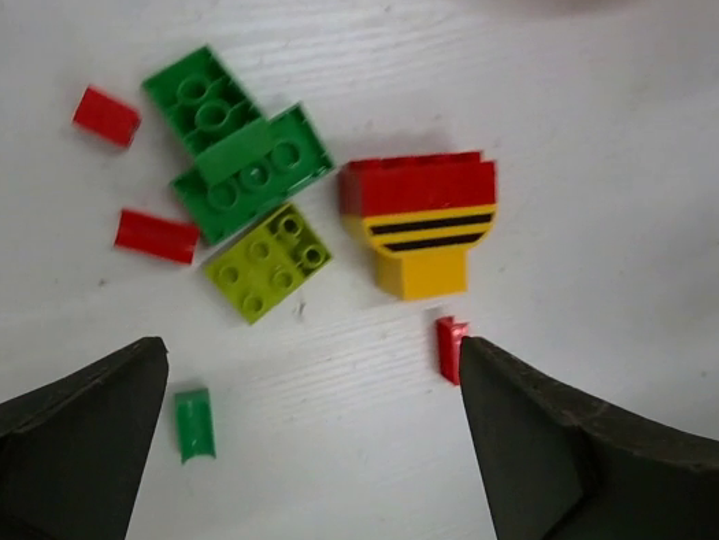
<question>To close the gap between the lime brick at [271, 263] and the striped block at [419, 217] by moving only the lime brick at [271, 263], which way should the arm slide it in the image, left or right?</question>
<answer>right</answer>
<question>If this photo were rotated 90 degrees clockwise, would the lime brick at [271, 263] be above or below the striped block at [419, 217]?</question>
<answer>above</answer>
